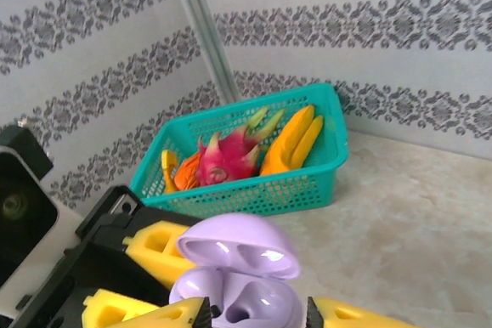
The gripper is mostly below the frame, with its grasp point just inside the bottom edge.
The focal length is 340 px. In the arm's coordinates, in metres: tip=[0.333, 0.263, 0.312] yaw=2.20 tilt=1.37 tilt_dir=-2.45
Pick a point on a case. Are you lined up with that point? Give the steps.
Case: at (257, 302)
Spot straight below the gripper: below the picture
Error right in the picture ~ -0.006 m
Error up in the picture ~ 0.016 m
Picture right, in the arm's axes = (cos(yaw), sin(yaw)) = (cos(2.20), sin(2.20)) = (-0.589, 0.808)
Picture up, in the arm's axes = (-sin(yaw), cos(yaw)) = (-0.808, -0.589)
Move = error right * picture right + error up * picture up = -0.006 * (-0.589, 0.808) + 0.016 * (-0.808, -0.589) = (-0.009, -0.014) m
Goal = tip + move = (0.333, 0.263) + (-0.009, -0.014) = (0.324, 0.249) m
Length of the move = sqrt((-0.009)**2 + (-0.014)**2) = 0.017 m
Lined up (within 0.02 m)? 0.017 < 0.02, so yes
